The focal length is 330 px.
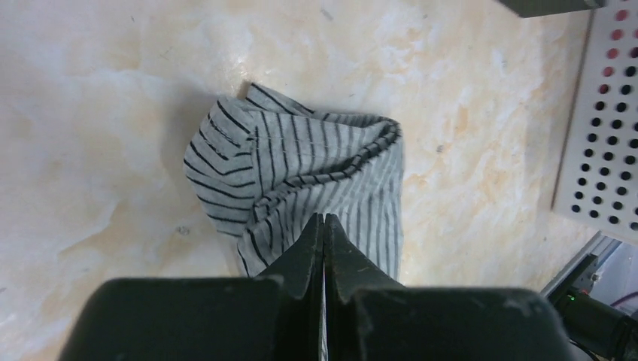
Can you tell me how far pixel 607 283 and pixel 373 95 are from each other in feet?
2.074

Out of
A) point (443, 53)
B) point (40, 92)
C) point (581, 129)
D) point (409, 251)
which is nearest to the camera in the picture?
point (40, 92)

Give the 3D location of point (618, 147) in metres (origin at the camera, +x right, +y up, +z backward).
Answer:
(0.266, 0.030, -0.291)

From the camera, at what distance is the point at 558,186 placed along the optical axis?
0.341 meters

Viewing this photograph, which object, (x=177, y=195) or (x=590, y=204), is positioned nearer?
(x=177, y=195)

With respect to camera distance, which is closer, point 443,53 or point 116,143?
point 116,143

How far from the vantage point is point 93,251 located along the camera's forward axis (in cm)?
12.3

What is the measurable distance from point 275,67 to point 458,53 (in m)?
0.128

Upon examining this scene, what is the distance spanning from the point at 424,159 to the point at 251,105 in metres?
0.125

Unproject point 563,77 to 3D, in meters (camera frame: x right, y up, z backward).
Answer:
(0.216, 0.094, -0.291)

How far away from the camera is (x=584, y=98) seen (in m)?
0.304

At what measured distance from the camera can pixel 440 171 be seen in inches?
8.95

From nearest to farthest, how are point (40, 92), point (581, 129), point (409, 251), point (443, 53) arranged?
point (40, 92), point (443, 53), point (409, 251), point (581, 129)

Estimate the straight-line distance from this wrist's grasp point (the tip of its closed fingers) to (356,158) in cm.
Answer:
3.5

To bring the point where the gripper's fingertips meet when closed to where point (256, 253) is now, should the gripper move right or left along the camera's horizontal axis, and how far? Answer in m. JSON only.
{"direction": "left", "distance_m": 0.030}

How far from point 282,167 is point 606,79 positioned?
0.317 meters

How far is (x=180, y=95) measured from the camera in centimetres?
12.5

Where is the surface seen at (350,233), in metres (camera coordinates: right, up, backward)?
(0.014, -0.028, -0.175)

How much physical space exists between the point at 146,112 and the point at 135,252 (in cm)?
5.6

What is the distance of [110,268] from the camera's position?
0.417ft

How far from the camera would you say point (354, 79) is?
0.549ft

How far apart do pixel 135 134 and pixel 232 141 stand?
1.38 inches

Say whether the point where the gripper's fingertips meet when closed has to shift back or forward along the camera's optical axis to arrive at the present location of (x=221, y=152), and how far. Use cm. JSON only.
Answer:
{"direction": "back", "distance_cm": 2.1}

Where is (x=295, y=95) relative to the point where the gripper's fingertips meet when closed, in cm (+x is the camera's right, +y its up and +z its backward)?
(-1.4, 5.9, -0.3)

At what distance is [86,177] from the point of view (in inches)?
4.54

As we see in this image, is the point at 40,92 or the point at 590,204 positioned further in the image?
the point at 590,204

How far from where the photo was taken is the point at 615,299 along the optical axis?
62.2 cm
